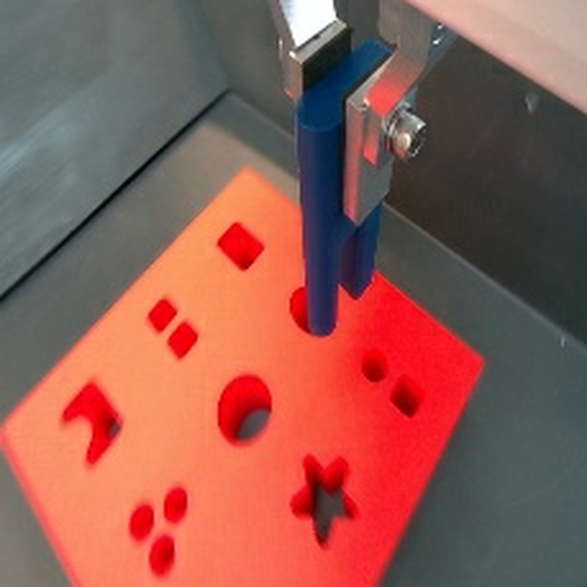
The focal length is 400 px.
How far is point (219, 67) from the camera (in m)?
0.48
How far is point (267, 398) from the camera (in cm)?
28.4
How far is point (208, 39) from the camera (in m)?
0.47
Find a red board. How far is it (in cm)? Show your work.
Pixel: (134, 454)
Edge pixels: (98, 324), (389, 560)
Apparent size = sqrt((389 - 98)^2 + (560 - 324)^2) = 375 px
True size ≈ 23.0 cm
Depth = focal length * true size / apparent size = 400 * 23.0 / 375 = 24.5 cm
